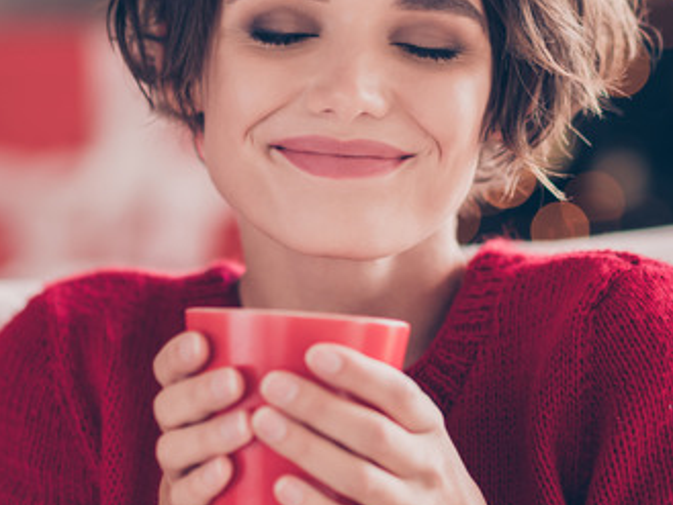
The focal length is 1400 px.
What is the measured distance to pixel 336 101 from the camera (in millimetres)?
805

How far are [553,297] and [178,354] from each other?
315mm

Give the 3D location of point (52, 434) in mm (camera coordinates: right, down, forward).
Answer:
(-189, 121, 947)

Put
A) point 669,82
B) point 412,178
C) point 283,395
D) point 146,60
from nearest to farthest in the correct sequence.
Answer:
point 283,395 < point 412,178 < point 146,60 < point 669,82

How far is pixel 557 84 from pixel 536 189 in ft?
6.94

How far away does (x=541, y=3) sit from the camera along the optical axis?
2.88ft

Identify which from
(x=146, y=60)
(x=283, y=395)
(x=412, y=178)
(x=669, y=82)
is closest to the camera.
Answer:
(x=283, y=395)

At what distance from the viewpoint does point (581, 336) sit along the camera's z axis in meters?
0.88

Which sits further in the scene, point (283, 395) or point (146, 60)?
point (146, 60)

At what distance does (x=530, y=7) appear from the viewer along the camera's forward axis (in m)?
0.88

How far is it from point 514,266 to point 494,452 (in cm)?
13

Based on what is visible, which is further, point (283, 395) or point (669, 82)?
point (669, 82)

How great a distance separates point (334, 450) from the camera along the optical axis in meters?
0.67

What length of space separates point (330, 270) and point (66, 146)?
227 centimetres

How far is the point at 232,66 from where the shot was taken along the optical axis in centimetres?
85

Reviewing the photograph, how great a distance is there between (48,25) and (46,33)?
0.13 metres

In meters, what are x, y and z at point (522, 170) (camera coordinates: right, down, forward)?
(0.14, -0.06, 1.03)

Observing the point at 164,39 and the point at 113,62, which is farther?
the point at 113,62

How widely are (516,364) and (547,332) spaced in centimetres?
3

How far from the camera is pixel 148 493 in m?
0.93

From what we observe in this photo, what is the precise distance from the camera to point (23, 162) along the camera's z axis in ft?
10.3

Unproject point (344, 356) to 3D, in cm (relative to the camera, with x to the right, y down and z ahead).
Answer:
(0, 5, 66)

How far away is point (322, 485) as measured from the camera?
682mm
